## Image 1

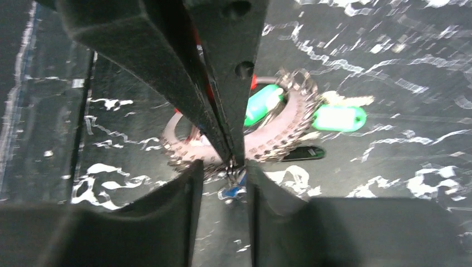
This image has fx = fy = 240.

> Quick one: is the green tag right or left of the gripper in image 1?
right
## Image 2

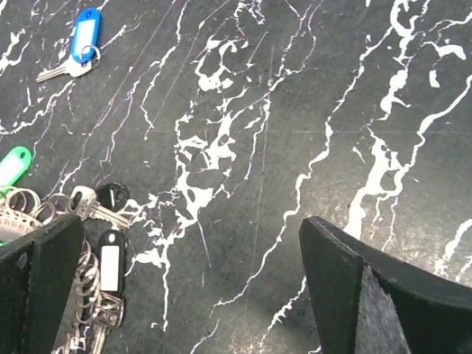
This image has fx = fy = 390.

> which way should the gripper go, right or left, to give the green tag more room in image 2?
right
